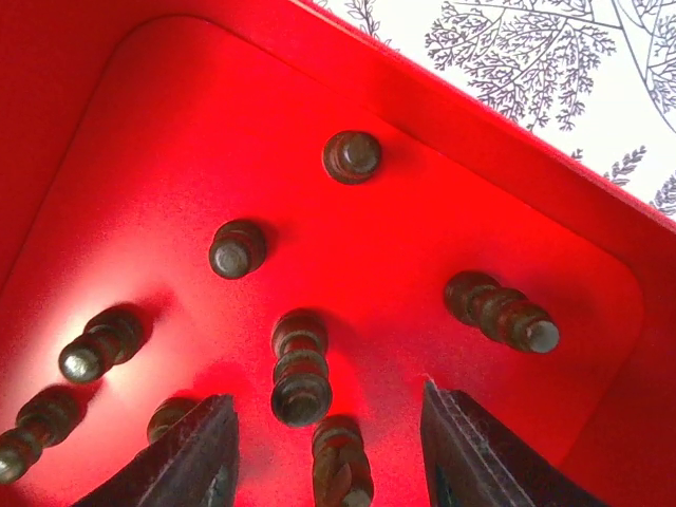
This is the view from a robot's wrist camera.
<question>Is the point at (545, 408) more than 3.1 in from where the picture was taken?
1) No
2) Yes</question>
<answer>2</answer>
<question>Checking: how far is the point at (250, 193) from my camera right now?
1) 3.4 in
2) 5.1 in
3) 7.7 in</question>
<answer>2</answer>
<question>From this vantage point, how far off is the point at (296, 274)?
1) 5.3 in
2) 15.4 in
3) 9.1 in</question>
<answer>1</answer>
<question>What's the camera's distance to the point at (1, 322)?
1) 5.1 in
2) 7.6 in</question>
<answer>1</answer>
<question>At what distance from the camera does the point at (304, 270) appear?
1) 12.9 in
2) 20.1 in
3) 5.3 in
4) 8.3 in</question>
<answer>3</answer>
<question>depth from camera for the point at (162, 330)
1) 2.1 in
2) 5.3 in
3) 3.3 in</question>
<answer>2</answer>
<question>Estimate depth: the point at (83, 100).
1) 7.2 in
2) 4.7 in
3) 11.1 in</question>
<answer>2</answer>
